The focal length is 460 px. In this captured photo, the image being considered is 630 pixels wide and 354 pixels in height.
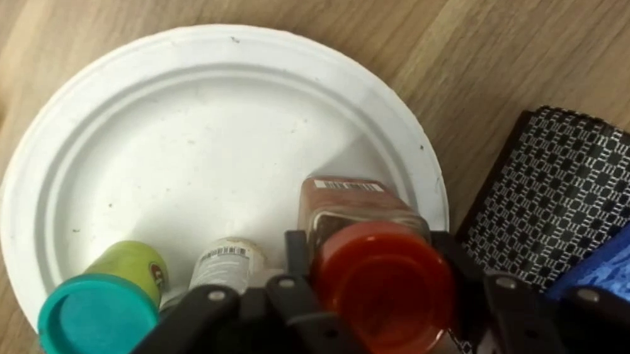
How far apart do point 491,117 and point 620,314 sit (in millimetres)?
141

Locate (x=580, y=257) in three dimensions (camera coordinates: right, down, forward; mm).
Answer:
(109, 34, 196)

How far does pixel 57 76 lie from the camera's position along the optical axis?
0.210m

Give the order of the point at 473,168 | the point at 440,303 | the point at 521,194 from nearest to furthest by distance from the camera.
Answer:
1. the point at 440,303
2. the point at 521,194
3. the point at 473,168

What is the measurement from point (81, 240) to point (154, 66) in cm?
10.3

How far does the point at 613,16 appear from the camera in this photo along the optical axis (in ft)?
0.758

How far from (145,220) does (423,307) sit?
15.3cm

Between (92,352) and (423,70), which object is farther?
(423,70)

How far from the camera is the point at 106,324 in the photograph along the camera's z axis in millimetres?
192

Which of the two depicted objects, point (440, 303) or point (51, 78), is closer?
point (440, 303)

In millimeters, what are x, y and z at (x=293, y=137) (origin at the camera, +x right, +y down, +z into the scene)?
(-11, -19, 228)

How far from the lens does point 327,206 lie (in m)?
0.170

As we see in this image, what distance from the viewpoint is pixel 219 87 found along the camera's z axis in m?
0.212

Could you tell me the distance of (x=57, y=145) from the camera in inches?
7.90

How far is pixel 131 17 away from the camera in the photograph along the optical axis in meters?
0.206

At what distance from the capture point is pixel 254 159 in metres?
0.230

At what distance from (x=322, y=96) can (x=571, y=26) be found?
12.4cm

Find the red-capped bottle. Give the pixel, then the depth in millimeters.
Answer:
(386, 287), 137 millimeters
